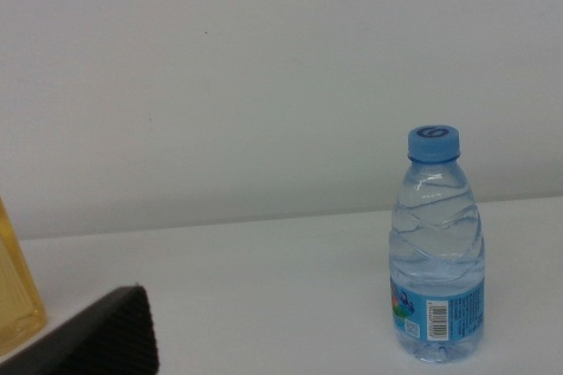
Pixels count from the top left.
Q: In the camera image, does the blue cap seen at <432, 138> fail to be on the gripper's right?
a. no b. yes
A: a. no
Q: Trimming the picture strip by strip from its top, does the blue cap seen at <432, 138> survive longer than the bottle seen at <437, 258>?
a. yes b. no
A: b. no
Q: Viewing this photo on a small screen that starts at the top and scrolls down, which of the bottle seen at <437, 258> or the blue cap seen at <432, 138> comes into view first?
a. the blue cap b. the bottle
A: a. the blue cap
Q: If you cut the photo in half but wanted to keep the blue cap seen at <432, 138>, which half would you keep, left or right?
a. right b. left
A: a. right
